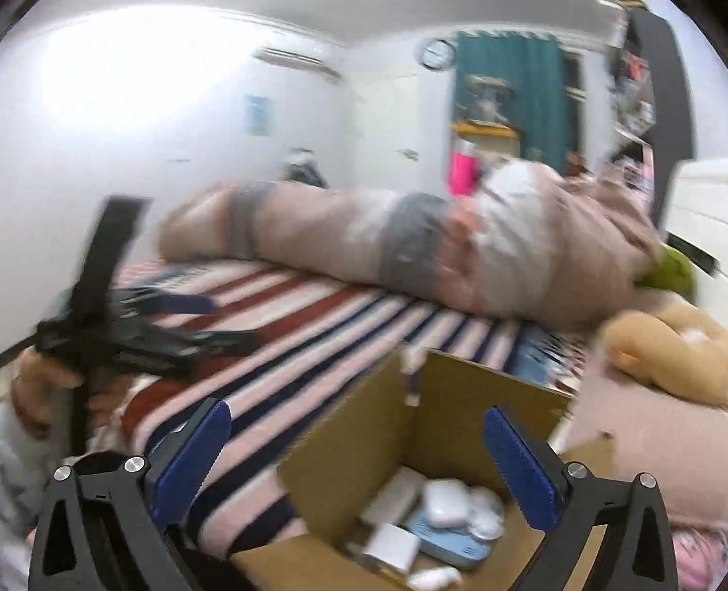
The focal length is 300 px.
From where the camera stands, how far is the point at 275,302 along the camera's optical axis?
0.707 meters

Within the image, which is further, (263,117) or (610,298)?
(263,117)

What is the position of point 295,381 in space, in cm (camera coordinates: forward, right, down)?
(45.3, -10.9, 13.6)

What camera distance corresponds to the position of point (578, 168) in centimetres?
213.5

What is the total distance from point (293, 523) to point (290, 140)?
10.544 ft

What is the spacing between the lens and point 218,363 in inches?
18.73

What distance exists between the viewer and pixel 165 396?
387 millimetres

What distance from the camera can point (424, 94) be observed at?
2755mm

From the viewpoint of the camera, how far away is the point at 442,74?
2539mm

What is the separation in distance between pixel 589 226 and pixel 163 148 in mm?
2619

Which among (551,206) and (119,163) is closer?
(551,206)

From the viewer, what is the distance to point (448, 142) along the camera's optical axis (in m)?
2.836

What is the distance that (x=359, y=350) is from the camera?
0.540 m

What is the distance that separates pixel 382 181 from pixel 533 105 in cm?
199.8

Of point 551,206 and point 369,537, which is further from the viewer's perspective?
point 551,206

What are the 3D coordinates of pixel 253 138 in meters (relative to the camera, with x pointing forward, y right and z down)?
(2.423, -1.024, -1.501)

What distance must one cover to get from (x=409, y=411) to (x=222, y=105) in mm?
2850

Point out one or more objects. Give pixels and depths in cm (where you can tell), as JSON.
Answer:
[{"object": "open cardboard box", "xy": [484, 415]}, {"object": "white block", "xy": [393, 547], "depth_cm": 18.4}]
